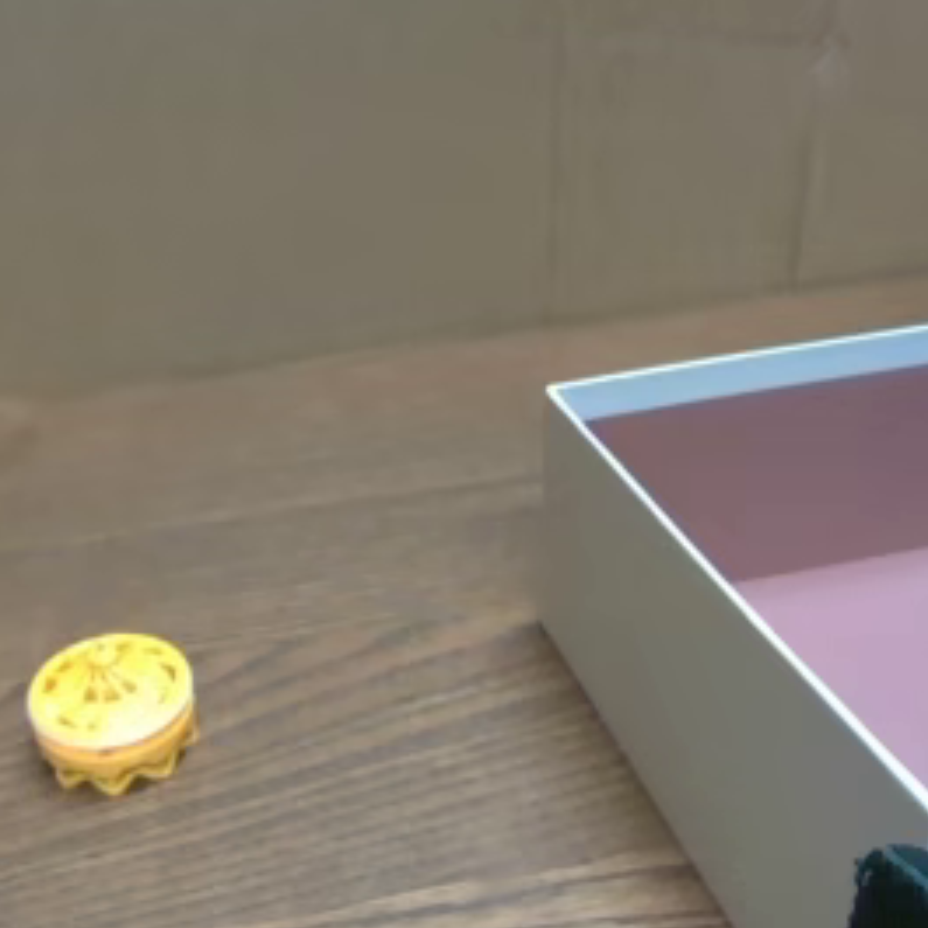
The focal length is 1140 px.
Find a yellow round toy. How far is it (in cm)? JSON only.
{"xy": [113, 691], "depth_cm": 34.8}
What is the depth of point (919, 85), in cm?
60.0
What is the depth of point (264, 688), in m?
0.38
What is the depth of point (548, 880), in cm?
30.3
